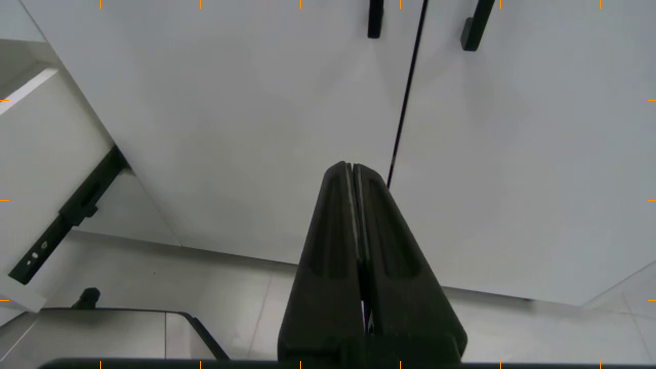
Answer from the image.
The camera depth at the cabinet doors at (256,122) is 380 mm.
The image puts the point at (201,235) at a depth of 624 mm.
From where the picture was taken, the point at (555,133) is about 330 mm away.
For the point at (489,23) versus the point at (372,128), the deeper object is the point at (372,128).
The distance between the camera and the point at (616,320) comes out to 685 mm.
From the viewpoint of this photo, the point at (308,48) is 300 mm away.
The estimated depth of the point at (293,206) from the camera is 503 mm.
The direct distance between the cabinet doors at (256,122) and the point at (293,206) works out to 163 mm.
